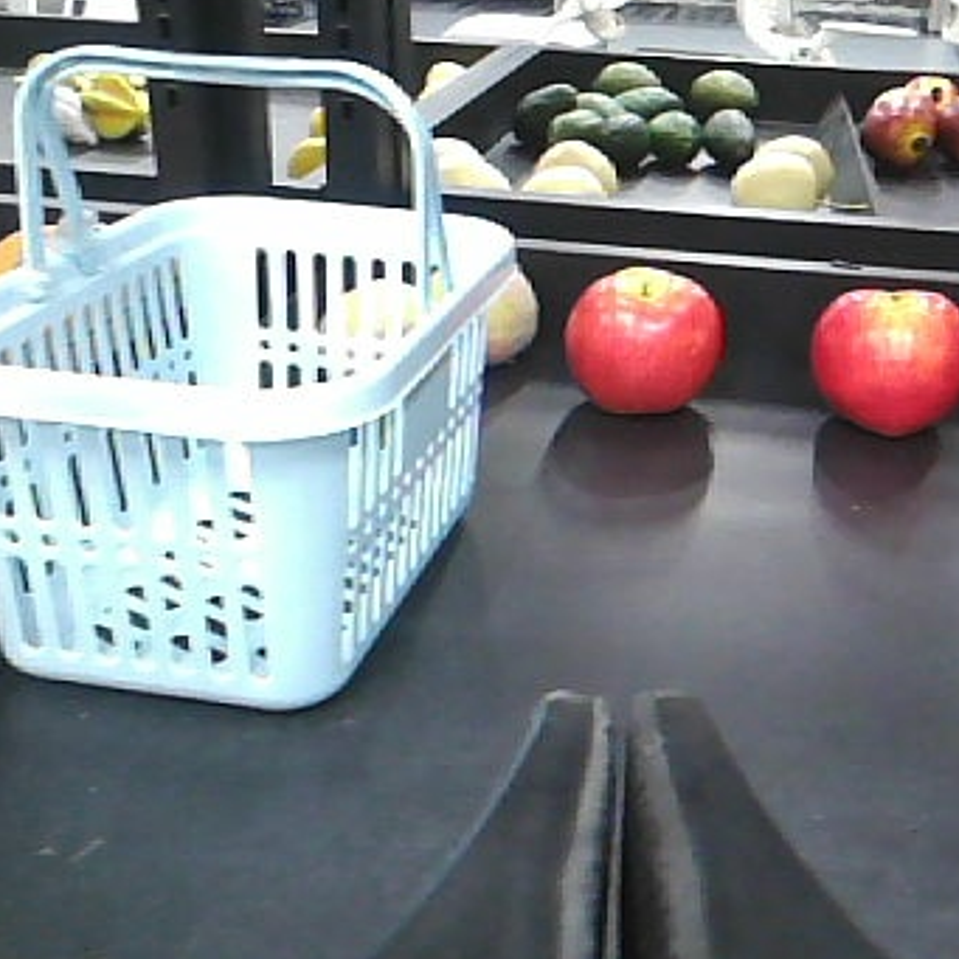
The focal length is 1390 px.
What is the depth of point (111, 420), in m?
0.504
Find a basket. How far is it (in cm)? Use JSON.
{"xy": [209, 409], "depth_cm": 49.2}
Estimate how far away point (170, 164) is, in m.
1.039
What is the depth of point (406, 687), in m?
0.601
